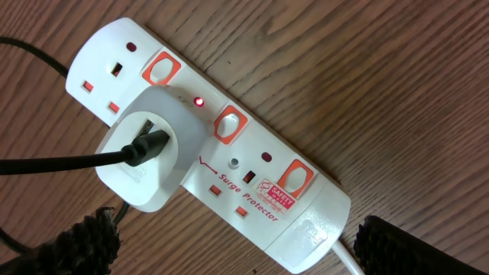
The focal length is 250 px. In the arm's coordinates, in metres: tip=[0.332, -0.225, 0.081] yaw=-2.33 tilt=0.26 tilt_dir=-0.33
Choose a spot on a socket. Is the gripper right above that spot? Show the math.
Socket: at (253, 176)
Where the gripper would land: (253, 173)
Offset right in the image ~ -0.001 m
Offset up in the image ~ -0.002 m
Image right, in the arm's axes = (cos(yaw), sin(yaw)) = (cos(-2.33), sin(-2.33)) = (-0.688, -0.725)
Image up, in the arm's axes = (-sin(yaw), cos(yaw)) = (0.725, -0.688)
Move = offset right * image right + offset up * image up = -0.001 * (-0.688, -0.725) + (-0.002) * (0.725, -0.688) = (-0.001, 0.002) m
Target = tip + move = (0.332, -0.225) + (-0.001, 0.002) = (0.331, -0.223) m
Length of the move = sqrt((-0.001)**2 + 0.002**2) = 0.002 m
Lined up (within 0.02 m)? 0.002 < 0.02, so yes
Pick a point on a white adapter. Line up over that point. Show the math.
White adapter: at (157, 182)
Where the gripper would land: (253, 173)
Offset right in the image ~ -0.048 m
Offset up in the image ~ 0.004 m
Image right, in the arm's axes = (cos(yaw), sin(yaw)) = (cos(-2.33), sin(-2.33)) = (-0.688, -0.725)
Image up, in the arm's axes = (-sin(yaw), cos(yaw)) = (0.725, -0.688)
Move = offset right * image right + offset up * image up = -0.048 * (-0.688, -0.725) + 0.004 * (0.725, -0.688) = (0.036, 0.032) m
Target = tip + move = (0.332, -0.225) + (0.036, 0.032) = (0.368, -0.193) m
Length of the move = sqrt(0.036**2 + 0.032**2) = 0.048 m
Lined up to begin with (within 0.02 m)? 0.048 >= 0.02, so no
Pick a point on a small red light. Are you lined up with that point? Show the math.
Small red light: at (199, 101)
Where the gripper would land: (253, 173)
Offset right in the image ~ -0.035 m
Offset up in the image ~ 0.044 m
Image right, in the arm's axes = (cos(yaw), sin(yaw)) = (cos(-2.33), sin(-2.33)) = (-0.688, -0.725)
Image up, in the arm's axes = (-sin(yaw), cos(yaw)) = (0.725, -0.688)
Move = offset right * image right + offset up * image up = -0.035 * (-0.688, -0.725) + 0.044 * (0.725, -0.688) = (0.056, -0.005) m
Target = tip + move = (0.332, -0.225) + (0.056, -0.005) = (0.388, -0.230) m
Length of the move = sqrt(0.056**2 + (-0.005)**2) = 0.056 m
Lined up (within 0.02 m)? 0.056 >= 0.02, so no
